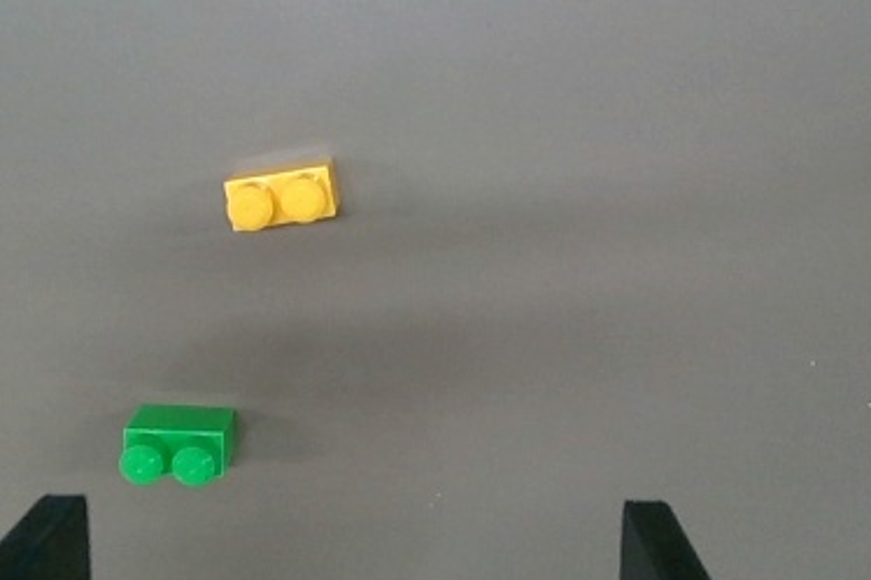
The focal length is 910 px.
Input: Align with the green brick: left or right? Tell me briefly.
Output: Left, no doubt.
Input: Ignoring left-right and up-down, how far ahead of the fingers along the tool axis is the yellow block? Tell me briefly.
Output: Something like 36.9cm.
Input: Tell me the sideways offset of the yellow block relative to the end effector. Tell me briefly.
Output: Approximately 6.8cm left.
